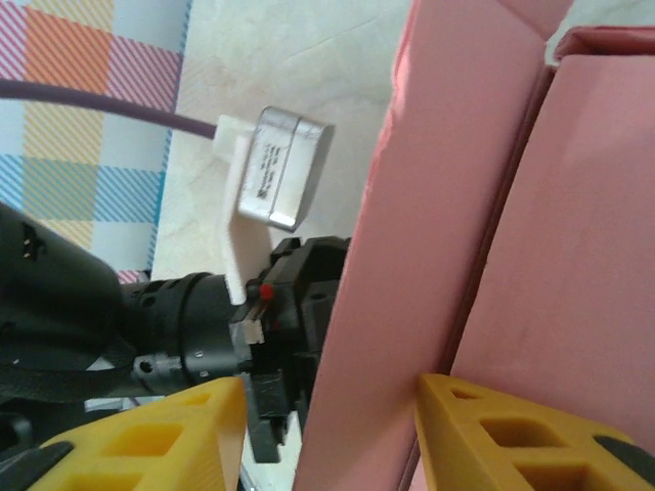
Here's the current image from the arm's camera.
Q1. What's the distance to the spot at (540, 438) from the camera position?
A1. Approximately 6.7 cm.

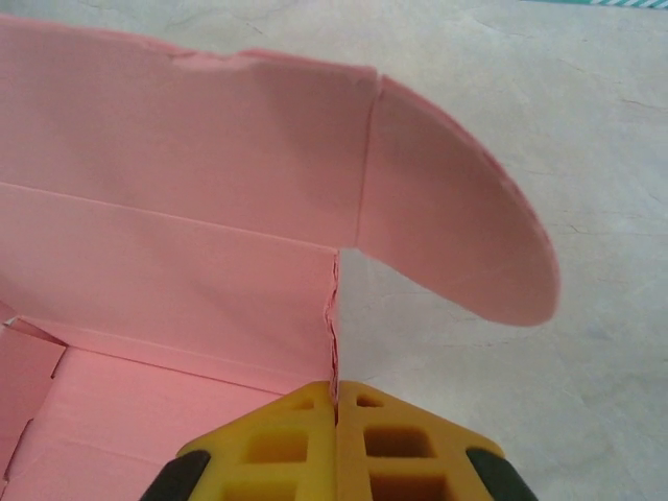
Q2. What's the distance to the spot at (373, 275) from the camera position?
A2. Approximately 22.5 cm.

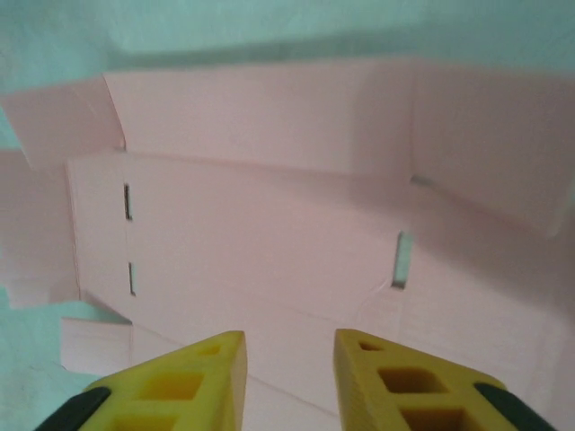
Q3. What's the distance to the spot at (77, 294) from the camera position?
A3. Approximately 23.4 cm.

